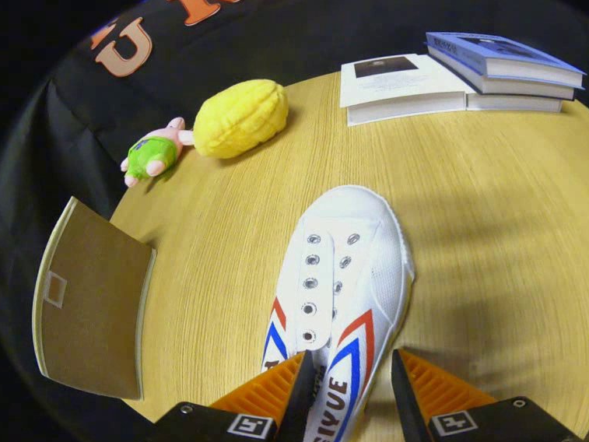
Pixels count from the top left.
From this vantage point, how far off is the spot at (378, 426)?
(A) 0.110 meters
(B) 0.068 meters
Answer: (A) 0.110 meters
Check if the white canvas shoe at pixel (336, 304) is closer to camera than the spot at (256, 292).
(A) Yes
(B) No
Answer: (A) Yes
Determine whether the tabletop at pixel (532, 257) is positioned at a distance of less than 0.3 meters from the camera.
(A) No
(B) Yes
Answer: (B) Yes
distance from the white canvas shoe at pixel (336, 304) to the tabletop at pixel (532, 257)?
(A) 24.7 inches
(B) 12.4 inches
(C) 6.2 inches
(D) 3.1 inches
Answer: (C) 6.2 inches
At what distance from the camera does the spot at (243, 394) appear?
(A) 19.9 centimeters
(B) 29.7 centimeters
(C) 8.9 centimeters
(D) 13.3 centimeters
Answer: (C) 8.9 centimeters
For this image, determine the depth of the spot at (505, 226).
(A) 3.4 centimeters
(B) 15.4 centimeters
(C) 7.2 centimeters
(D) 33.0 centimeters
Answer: (B) 15.4 centimeters
